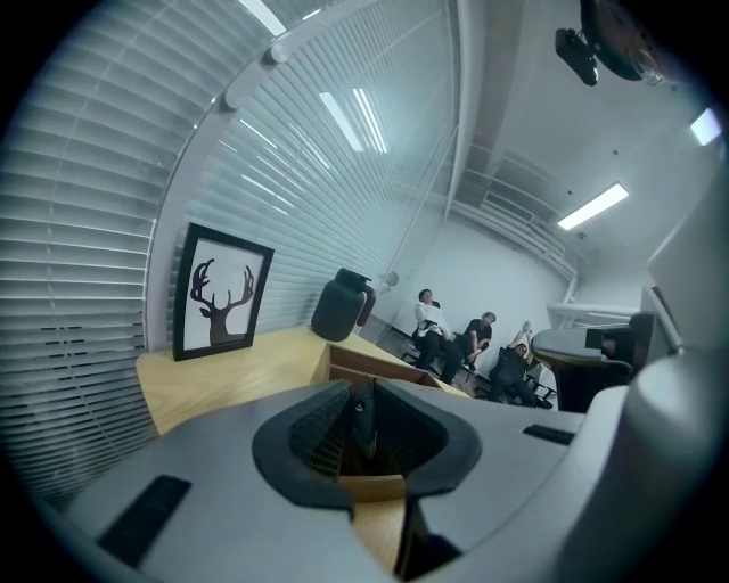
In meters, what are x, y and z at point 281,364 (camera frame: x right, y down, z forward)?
(-0.166, 0.146, 0.312)

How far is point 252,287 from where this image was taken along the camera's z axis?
27.6 cm

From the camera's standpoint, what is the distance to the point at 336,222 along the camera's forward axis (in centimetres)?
48.1

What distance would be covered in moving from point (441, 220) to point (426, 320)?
5.280ft

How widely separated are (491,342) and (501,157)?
116.26 inches

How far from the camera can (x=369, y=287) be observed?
0.482 metres

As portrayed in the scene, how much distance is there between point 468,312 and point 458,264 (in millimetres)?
850

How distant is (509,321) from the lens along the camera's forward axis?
248.1 centimetres

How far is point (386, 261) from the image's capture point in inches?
40.47

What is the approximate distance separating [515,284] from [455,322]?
4.342 ft

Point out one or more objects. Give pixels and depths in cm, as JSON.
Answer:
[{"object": "box", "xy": [382, 366], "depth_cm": 26.5}, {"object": "remote", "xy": [362, 420], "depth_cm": 9.2}]

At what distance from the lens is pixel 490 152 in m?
1.731

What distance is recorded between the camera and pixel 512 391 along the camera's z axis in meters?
1.777

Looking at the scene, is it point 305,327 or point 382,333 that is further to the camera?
point 382,333

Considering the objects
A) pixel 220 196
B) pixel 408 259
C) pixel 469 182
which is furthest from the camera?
pixel 469 182

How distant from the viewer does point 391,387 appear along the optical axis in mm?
93

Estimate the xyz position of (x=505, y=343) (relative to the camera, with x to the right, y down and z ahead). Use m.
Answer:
(2.484, 0.901, 2.484)

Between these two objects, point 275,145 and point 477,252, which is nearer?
point 275,145
